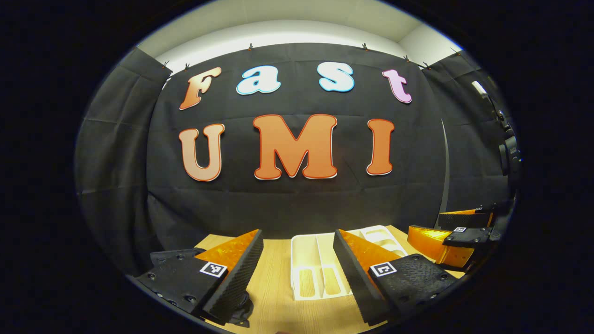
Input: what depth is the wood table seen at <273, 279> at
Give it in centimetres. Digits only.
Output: 40.6
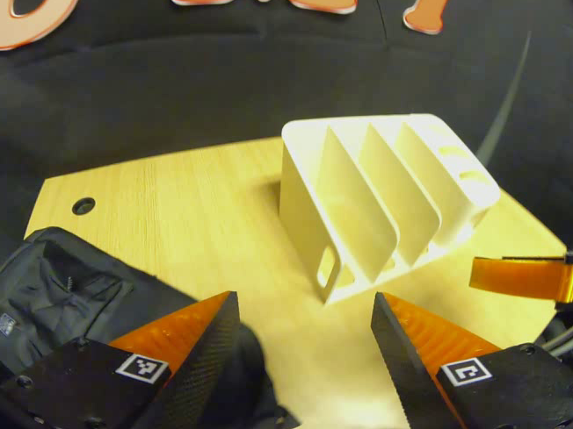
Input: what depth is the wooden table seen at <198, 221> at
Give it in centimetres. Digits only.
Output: 49.4
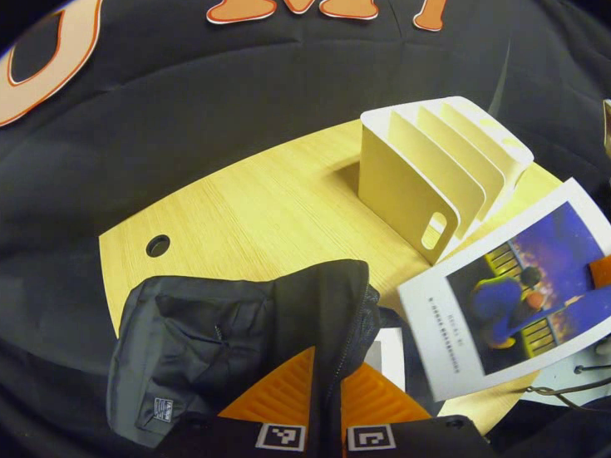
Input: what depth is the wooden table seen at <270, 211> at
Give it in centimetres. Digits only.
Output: 51.5
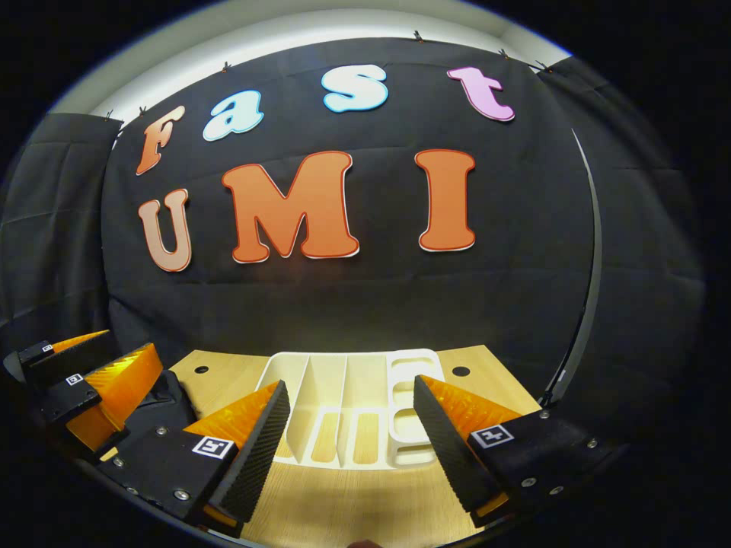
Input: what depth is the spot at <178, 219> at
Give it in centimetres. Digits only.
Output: 56.5
